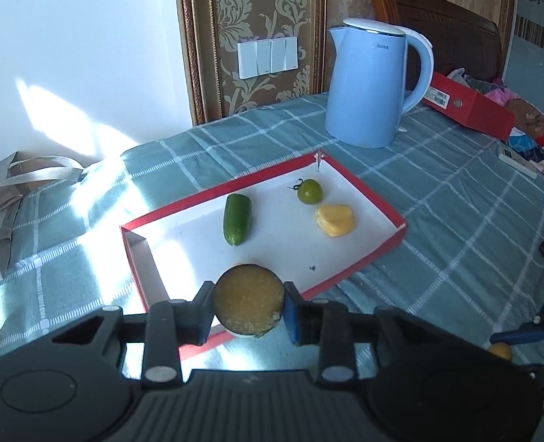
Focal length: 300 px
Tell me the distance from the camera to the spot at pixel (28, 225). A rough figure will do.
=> 15 in
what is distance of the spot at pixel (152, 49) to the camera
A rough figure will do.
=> 22 in
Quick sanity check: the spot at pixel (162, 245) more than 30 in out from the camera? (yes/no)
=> No
